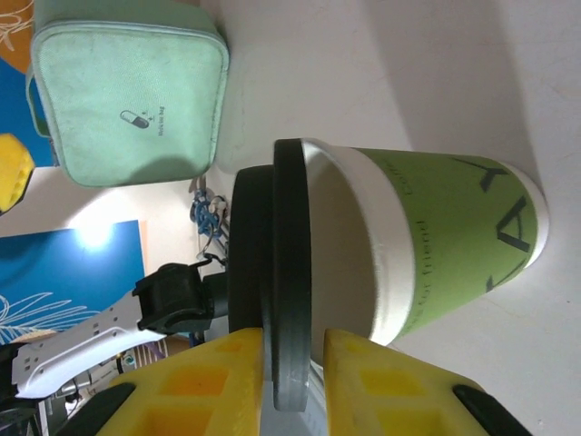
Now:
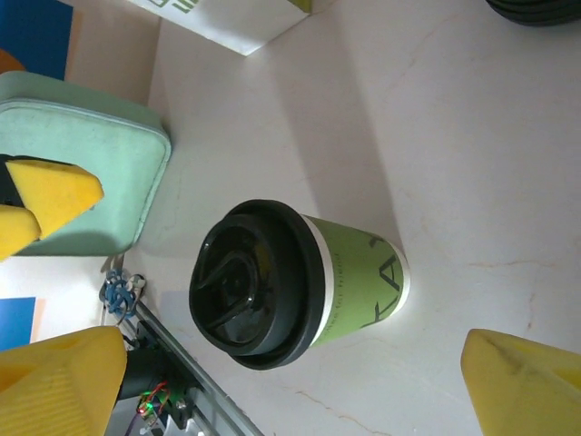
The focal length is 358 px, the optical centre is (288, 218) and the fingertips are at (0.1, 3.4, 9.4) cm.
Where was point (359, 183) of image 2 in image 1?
[468, 76]
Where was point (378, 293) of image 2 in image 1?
[492, 264]
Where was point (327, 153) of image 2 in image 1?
[418, 34]
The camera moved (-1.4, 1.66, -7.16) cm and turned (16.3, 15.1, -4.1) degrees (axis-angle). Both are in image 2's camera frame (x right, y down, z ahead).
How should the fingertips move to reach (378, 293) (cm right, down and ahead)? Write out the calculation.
Match in image 1: (492, 264)
Lens distortion: small
With the camera's turn undone = (492, 264) rotated by (-16.3, -15.1, 4.1) degrees = (385, 375)
Shift in y = 375 - 293 = 82 px
Pixels from centre = 375 - 218 = 157 px
Depth = (focal length * move down - pixels from centre * move ahead) / shift = (358 * 1.66 - 157 * (-7.16)) / 82 = (594.28 - (-1124.12)) / 82 = 1718.4 / 82 = 21.0 cm
Right of the camera = (x - centre x) * depth / focal length = (378 - 288) * 21.0 / 358 = 5.3 cm
Down from the camera = (y - centre y) * depth / focal length = (293 - 218) * 21.0 / 358 = 4.4 cm
From the fingertips = (right, down, depth) - fingertips = (5.3, 4.4, 21.0) - (0.1, 3.4, 9.4) = (5.2, 1.0, 11.6) cm
Would closing now pinch that exact spot? no
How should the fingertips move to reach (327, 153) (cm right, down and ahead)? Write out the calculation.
Match in image 1: (418, 34)
Lens distortion: small, but there's too little parallax to triangulate reliably
Depth by eye: about 31.5 cm
Right of the camera = (x - centre x) * depth / focal length = (327 - 288) * 31.5 / 358 = 3.4 cm
Down from the camera = (y - centre y) * depth / focal length = (153 - 218) * 31.5 / 358 = -5.7 cm
From the fingertips = (right, down, depth) - fingertips = (3.4, -5.7, 31.5) - (0.1, 3.4, 9.4) = (3.3, -9.1, 22.1) cm
Would closing now pinch that exact spot? no
